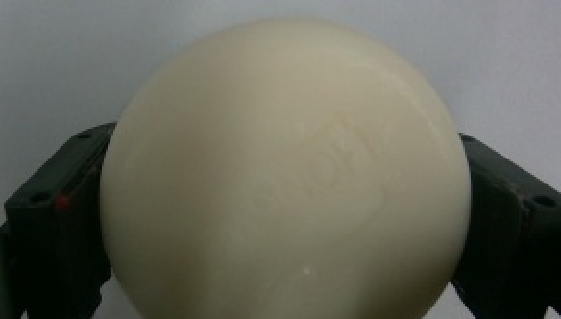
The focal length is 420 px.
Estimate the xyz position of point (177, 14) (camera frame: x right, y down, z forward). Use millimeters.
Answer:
(-25, -35, 96)

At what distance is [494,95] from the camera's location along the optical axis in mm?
108

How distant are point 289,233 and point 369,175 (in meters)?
0.016

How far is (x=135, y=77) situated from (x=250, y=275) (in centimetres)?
5.7

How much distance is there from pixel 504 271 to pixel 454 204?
1.3 cm

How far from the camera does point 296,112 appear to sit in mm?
65

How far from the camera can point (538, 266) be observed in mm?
74

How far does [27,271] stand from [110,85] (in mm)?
49

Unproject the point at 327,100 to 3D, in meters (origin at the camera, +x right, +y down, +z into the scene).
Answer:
(0.007, -0.009, 0.066)

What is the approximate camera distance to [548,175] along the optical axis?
113mm

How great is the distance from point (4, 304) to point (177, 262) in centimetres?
2.5

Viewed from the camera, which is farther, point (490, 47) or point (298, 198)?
point (490, 47)

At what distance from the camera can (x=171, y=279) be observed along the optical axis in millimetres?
69

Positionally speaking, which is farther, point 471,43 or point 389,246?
point 471,43

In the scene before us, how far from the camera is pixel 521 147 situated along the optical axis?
0.111 metres

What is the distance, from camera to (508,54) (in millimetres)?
106

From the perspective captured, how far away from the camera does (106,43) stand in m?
0.095

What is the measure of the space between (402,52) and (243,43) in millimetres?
50

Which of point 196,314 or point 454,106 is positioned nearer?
point 196,314

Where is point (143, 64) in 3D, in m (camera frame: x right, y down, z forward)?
(-0.033, -0.023, 0.097)

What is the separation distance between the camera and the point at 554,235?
7.3 centimetres
